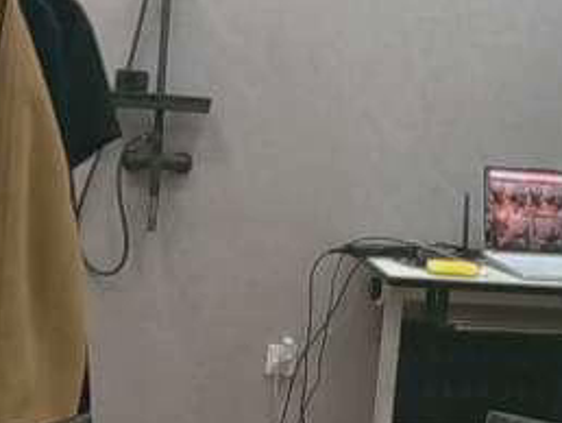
Relative to the camera, the spot at pixel (560, 206) sits at a depth of 2.3 metres.
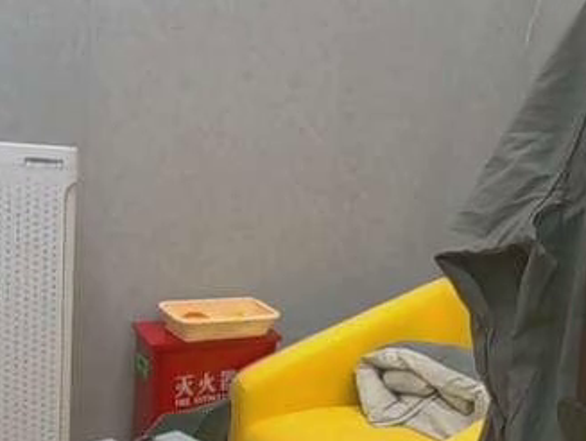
Relative to the camera, the spot at pixel (461, 260) sits at a depth of 0.5 metres.
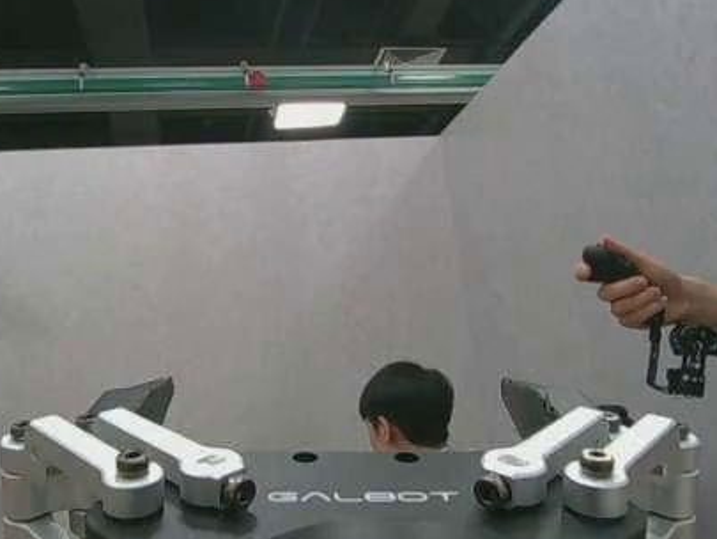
Relative to the camera, the spot at pixel (508, 298) sits at a depth of 2.3 metres.
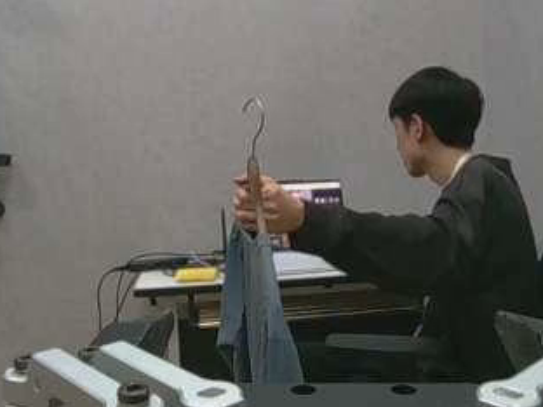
Relative to the camera, the spot at pixel (298, 70) sits at a depth of 2.4 metres.
